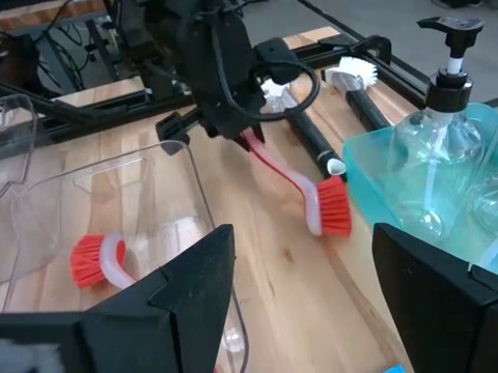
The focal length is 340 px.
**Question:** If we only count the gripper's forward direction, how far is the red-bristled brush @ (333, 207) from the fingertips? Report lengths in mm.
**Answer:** 226

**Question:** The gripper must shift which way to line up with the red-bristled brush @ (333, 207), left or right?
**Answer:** right

